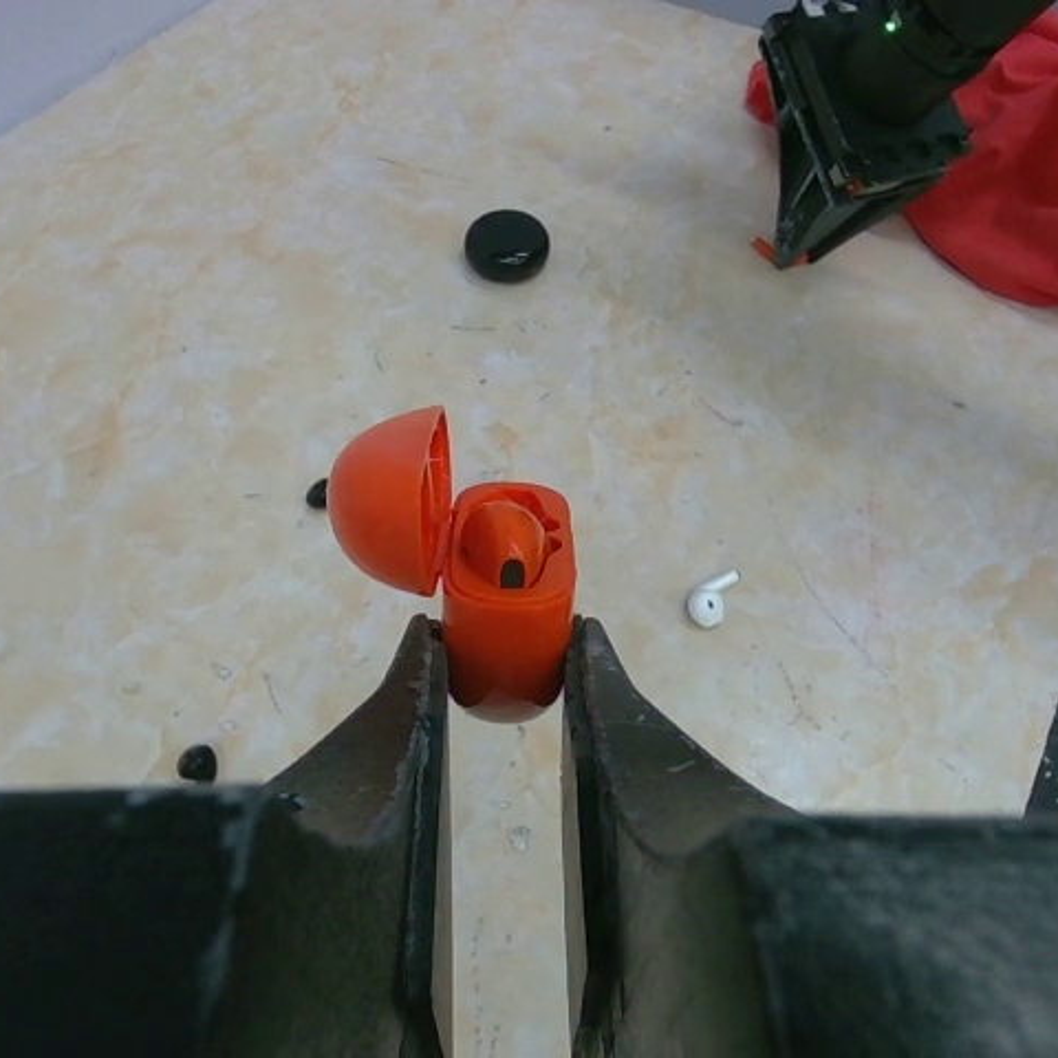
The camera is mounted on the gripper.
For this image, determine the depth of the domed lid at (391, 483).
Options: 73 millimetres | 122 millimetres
122 millimetres
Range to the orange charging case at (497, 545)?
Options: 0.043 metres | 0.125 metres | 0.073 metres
0.125 metres
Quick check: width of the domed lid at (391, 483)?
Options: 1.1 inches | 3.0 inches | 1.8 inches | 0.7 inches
0.7 inches
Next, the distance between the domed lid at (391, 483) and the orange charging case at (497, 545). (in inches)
0.7 inches
